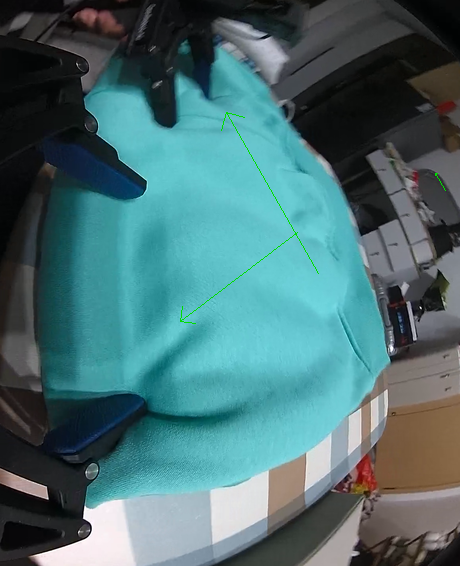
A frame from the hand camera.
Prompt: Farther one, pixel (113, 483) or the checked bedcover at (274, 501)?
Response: checked bedcover at (274, 501)

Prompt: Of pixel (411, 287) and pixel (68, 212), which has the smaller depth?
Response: pixel (68, 212)

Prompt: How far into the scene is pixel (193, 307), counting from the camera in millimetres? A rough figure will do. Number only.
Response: 104

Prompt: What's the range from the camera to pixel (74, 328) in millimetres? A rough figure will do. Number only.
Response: 86

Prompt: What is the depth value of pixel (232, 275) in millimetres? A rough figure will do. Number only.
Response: 121

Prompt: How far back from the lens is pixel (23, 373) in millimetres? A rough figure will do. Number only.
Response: 85

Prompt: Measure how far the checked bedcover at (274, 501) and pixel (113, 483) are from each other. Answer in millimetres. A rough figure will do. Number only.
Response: 194

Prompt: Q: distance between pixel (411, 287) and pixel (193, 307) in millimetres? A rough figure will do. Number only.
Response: 1863

